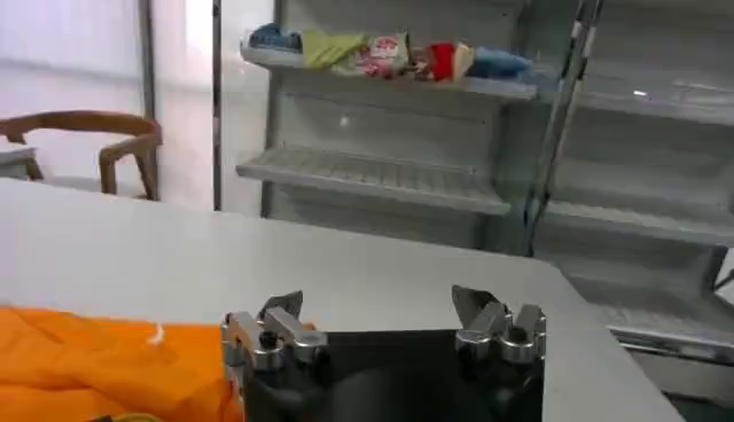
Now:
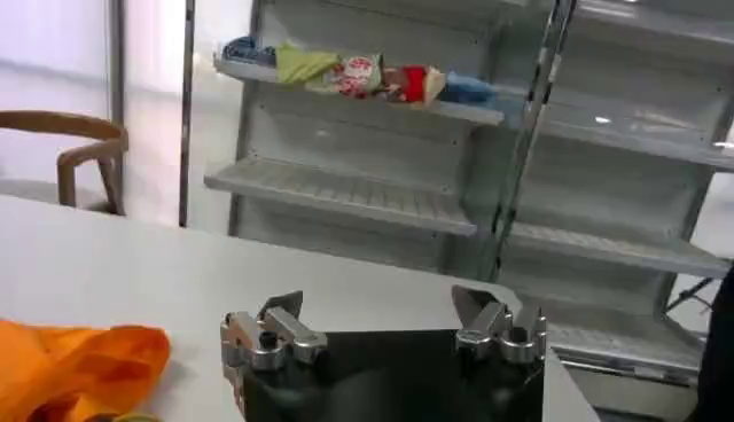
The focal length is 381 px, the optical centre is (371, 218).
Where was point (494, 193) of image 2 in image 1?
[528, 171]
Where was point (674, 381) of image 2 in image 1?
[725, 361]
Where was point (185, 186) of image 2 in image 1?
[218, 176]
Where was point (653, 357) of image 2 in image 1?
[701, 336]
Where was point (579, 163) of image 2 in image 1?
[618, 136]
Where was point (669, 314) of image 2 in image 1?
[718, 292]
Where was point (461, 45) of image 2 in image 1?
[489, 19]
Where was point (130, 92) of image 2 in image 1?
[161, 88]
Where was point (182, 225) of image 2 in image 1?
[217, 208]
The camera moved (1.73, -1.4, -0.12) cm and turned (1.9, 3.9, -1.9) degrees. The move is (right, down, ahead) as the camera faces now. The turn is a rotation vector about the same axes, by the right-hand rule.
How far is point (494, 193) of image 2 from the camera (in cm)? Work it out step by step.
Same point in image 1: (528, 171)
Lens distortion: small
Without the rotation = (528, 171) rotated by (-1.9, -3.9, 1.9) degrees = (499, 189)
Shift in x = 499 - 494 = 5 px, too small to triangulate
Depth by eye ≈ 115.7 cm
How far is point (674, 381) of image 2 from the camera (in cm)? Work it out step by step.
Same point in image 1: (725, 361)
Lens distortion: small
Without the rotation = (725, 361) rotated by (-1.9, -3.9, 1.9) degrees = (679, 378)
Shift in x = 679 - 674 = 5 px, too small to triangulate
Depth by eye ≈ 128.7 cm
